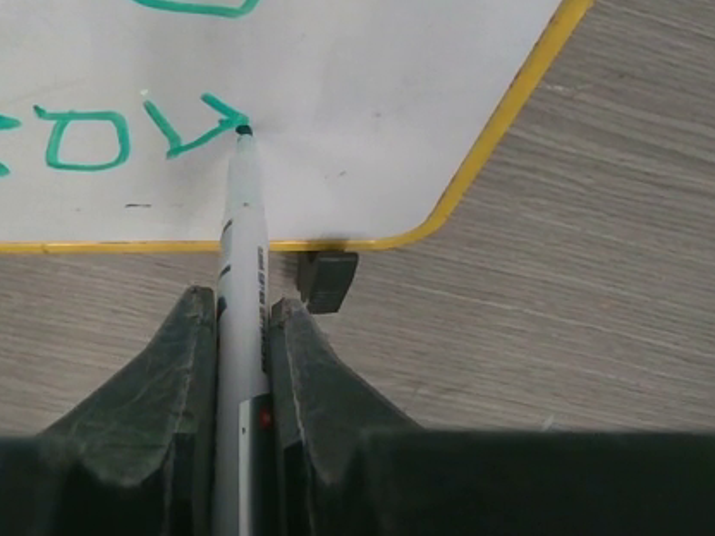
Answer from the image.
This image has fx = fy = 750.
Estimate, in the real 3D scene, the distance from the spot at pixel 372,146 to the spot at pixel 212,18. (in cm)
6.2 centimeters

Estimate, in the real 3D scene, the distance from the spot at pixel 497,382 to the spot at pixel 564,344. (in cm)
3.1 centimeters

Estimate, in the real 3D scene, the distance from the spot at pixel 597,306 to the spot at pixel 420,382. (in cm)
7.7 centimeters

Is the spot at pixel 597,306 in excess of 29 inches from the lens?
no

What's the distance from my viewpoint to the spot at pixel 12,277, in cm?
24.7 centimeters

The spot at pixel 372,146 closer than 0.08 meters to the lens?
no

